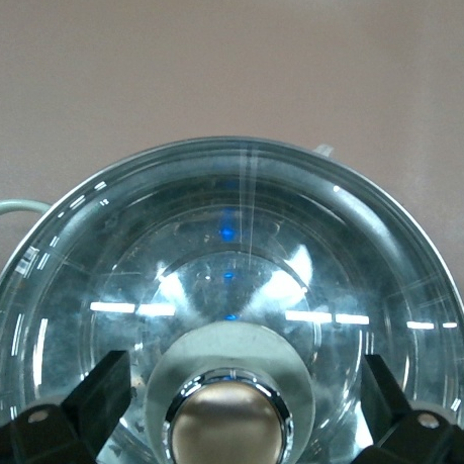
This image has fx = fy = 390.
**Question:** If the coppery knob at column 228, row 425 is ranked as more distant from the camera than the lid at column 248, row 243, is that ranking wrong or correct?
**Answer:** wrong

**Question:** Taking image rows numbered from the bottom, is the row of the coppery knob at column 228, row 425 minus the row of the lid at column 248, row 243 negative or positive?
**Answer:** negative

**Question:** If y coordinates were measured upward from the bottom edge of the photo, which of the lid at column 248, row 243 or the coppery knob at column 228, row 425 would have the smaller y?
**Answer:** the coppery knob

